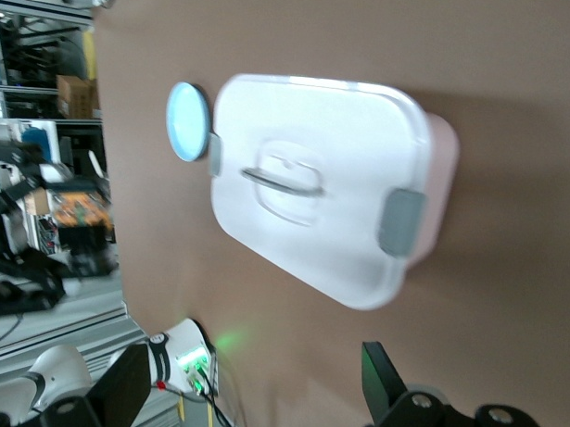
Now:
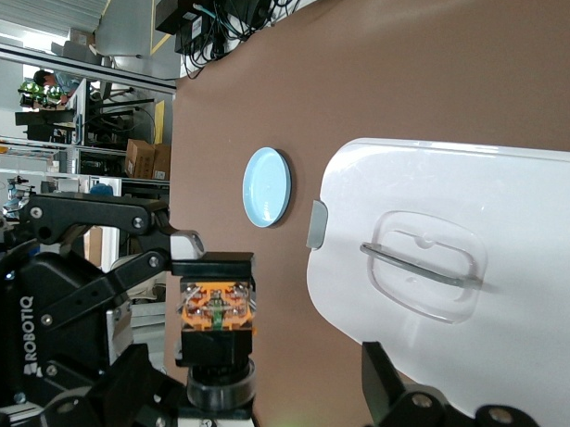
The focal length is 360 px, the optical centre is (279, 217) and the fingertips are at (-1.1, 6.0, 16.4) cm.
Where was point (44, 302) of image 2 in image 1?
out of view
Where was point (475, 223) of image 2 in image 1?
[319, 145]
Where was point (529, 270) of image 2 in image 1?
[352, 180]
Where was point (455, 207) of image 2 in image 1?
[306, 133]
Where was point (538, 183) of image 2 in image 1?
[353, 110]
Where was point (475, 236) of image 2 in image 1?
[320, 156]
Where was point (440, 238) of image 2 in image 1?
[299, 159]
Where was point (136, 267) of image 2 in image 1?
[21, 187]
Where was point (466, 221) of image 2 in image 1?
[314, 144]
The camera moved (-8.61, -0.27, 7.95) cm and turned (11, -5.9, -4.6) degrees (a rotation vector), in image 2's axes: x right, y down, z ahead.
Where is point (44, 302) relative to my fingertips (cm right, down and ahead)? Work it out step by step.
Match in image 1: out of view, so can't triangulate
Estimated depth ~ 18.7 cm
Right of the camera = (x - centre x) * depth / focal length = (44 - 279) * 18.7 / 360 = -12.2 cm
Down from the camera = (y - centre y) * depth / focal length = (302 - 217) * 18.7 / 360 = 4.4 cm
From the fingertips = (right, down, depth) - fingertips = (-12.2, 4.4, 18.7) - (-1.1, 6.0, 16.4) = (-11.1, -1.6, 2.3) cm
Between the fingers? no
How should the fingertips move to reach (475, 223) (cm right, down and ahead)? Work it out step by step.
Match in image 1: (319, 145)
Lens distortion: small
Without the rotation = (319, 145) rotated by (-11, 5.9, 4.6) degrees = (359, 219)
Shift in x = 359 - 475 = -116 px
Pixels from centre = 359 - 279 = 80 px
Depth = (focal length * move right - pixels from centre * move ahead) / shift = (360 * (-8.61) - 80 * 7.95) / (-116) = (-3099.6 - 636) / (-116) = -3735.6 / (-116) = 32.2 cm
Right of the camera ~ 17.7 cm
Down from the camera ~ 0.6 cm
From the fingertips = (right, down, depth) - fingertips = (17.7, 0.6, 32.2) - (-1.1, 6.0, 16.4) = (18.8, -5.4, 15.8) cm
Between the fingers? no
